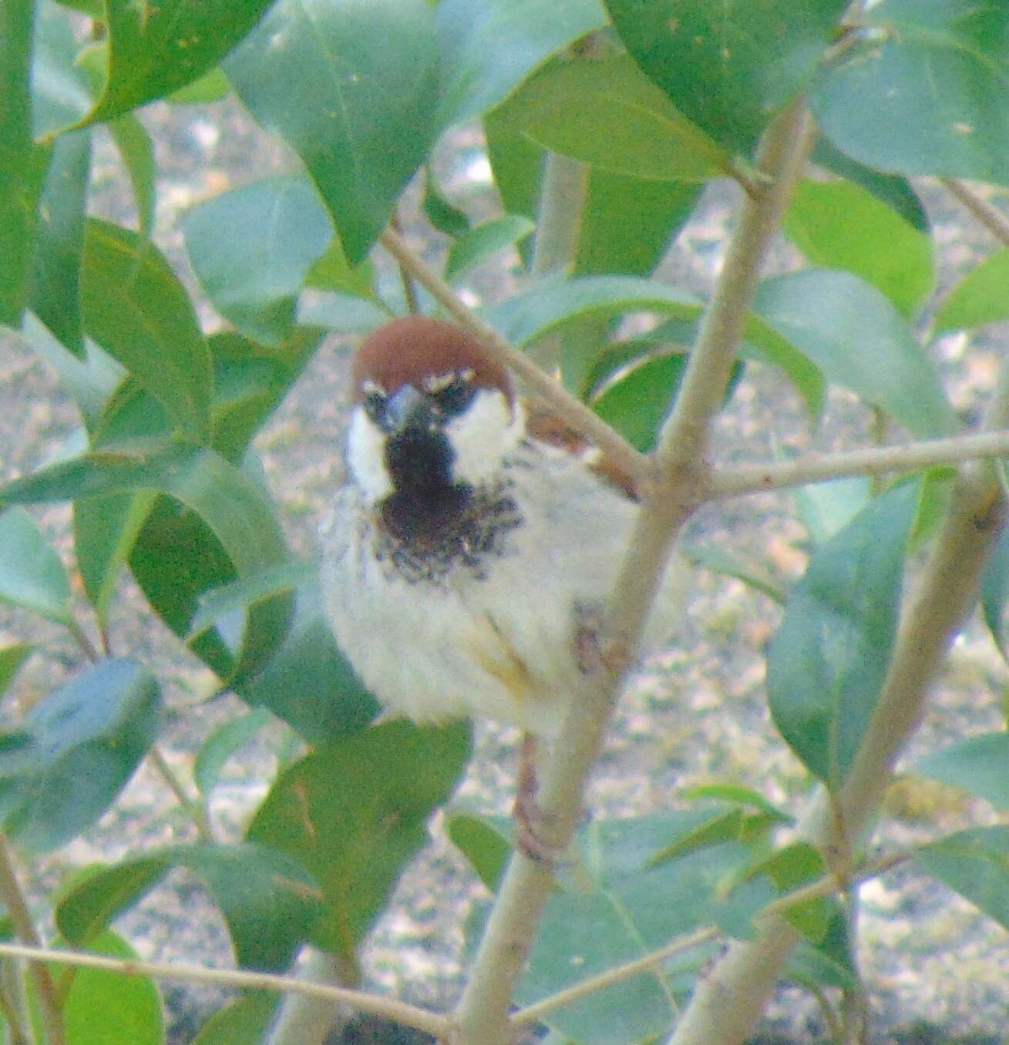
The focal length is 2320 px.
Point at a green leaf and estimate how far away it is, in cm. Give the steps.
Position in the image: (841, 637)
Edge pixels: (807, 767), (895, 487)
Size in pixels = √((895 - 807)² + (767 - 487)²) = 294 px
Actual size ≈ 4.2 cm
Depth = focal length · actual size / size in pixels = 2320 · 4.2 / 294 = 33.1 cm
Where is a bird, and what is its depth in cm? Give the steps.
Position in the image: (466, 540)
Edge pixels: (420, 314), (533, 854)
Size in pixels = √((533 - 420)² + (854 - 314)²) = 552 px
Actual size ≈ 9.8 cm
Depth = focal length · actual size / size in pixels = 2320 · 9.8 / 552 = 41.2 cm
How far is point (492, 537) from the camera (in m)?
0.409
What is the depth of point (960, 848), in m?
0.346
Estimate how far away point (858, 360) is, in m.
0.338
